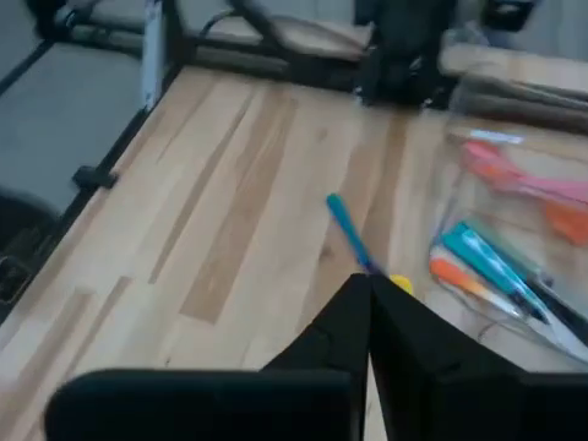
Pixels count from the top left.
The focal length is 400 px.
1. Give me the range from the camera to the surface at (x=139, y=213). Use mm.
Approximately 539 millimeters.
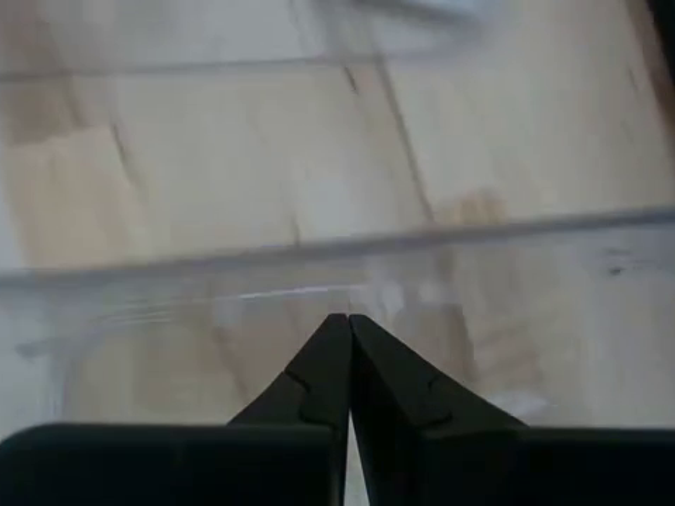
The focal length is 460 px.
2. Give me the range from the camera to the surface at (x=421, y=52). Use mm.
Approximately 160 millimeters.
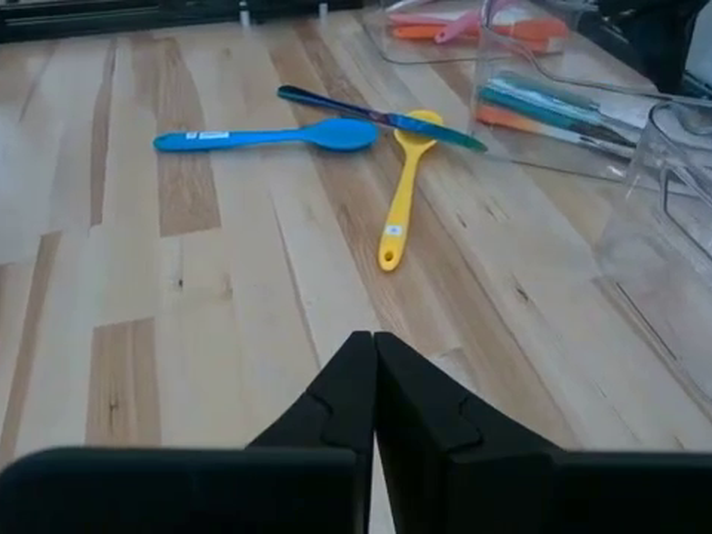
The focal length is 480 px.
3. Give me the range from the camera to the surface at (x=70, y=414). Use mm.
Approximately 258 millimeters.
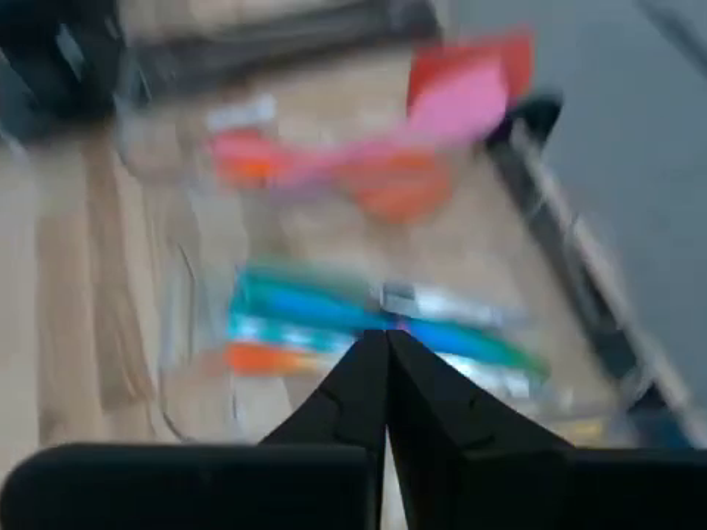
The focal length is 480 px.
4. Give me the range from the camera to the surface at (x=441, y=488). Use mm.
Approximately 66 millimeters.
